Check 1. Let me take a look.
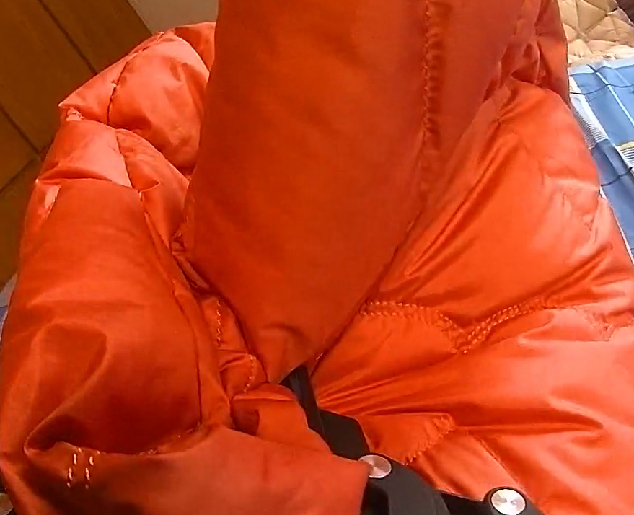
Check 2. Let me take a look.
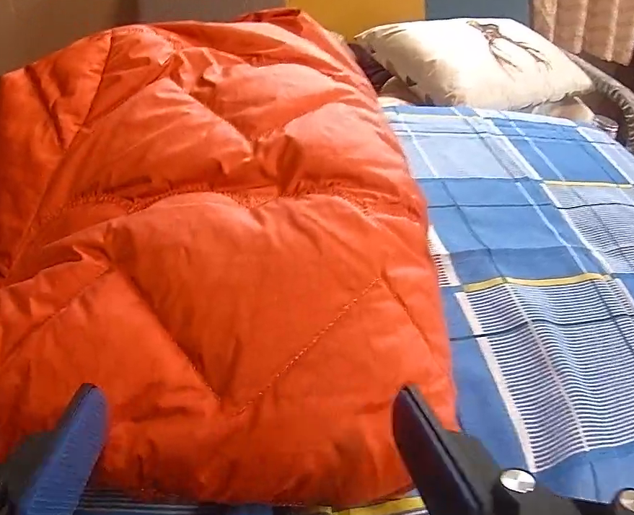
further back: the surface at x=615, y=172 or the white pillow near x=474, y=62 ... the white pillow near x=474, y=62
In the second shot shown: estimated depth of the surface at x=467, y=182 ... 19.0 inches
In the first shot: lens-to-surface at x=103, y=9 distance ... 53.5 inches
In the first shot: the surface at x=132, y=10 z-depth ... 59.1 inches
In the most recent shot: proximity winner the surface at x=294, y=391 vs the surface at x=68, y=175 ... the surface at x=294, y=391
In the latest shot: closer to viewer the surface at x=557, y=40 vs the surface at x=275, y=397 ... the surface at x=275, y=397
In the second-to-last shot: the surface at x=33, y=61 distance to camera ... 42.7 inches
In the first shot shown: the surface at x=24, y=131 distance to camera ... 41.6 inches
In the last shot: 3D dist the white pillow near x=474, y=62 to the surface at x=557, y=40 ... 32.8 inches
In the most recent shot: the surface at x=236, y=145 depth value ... 7.9 inches
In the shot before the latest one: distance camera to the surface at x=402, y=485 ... 3.1 inches
